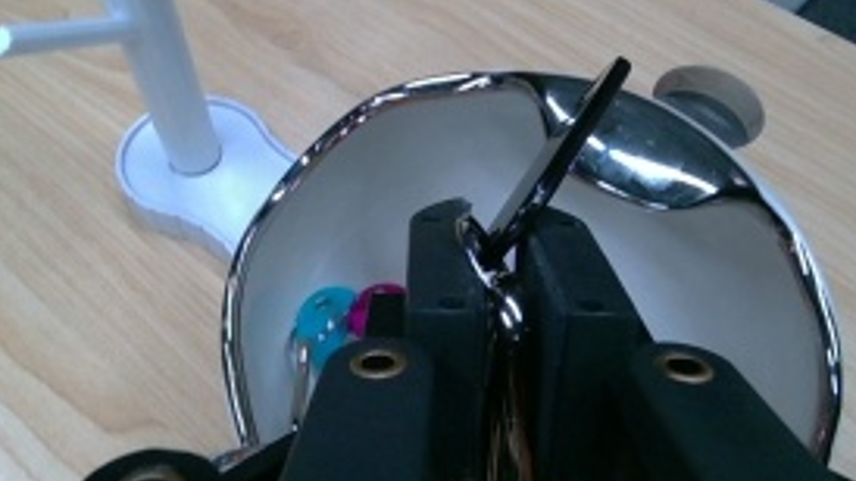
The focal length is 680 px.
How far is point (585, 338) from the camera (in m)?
0.080
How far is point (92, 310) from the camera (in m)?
0.239
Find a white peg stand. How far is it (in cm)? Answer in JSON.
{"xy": [142, 17], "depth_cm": 19.3}
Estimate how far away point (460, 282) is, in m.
0.089
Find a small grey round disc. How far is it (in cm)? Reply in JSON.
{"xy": [710, 101], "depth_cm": 31.7}
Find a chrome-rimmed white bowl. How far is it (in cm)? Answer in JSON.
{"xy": [257, 238], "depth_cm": 15.5}
